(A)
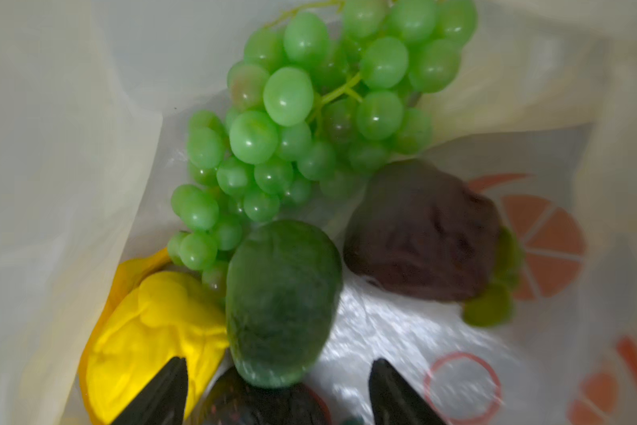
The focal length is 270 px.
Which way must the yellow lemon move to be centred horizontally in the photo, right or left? right
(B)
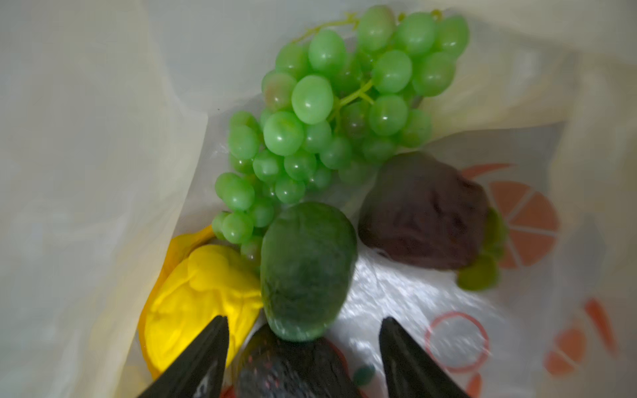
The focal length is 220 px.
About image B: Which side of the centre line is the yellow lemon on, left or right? left
